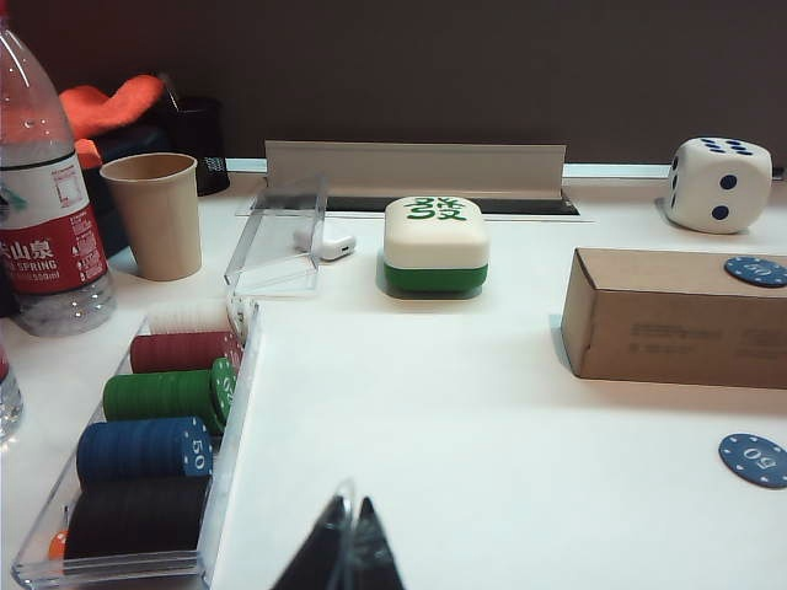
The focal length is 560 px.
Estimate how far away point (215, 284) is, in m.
0.488
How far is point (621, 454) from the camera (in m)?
0.314
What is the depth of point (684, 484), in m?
0.295
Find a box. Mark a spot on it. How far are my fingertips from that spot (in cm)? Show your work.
Where the fingertips would meet: pixel (349, 520), depth ≈ 9.5 cm
Box: pixel (648, 316), depth ≈ 34.7 cm
Ahead = object depth − fingertip depth = 34.7 − 9.5 = 25.2 cm
Right of the fingertips ≈ 16.1 cm
Down from the fingertips ≈ -2.5 cm
Straight-line distance = √(ahead² + right² + down²) = √(25.2² + 16.1² + (-2.5)²) = 30.0 cm
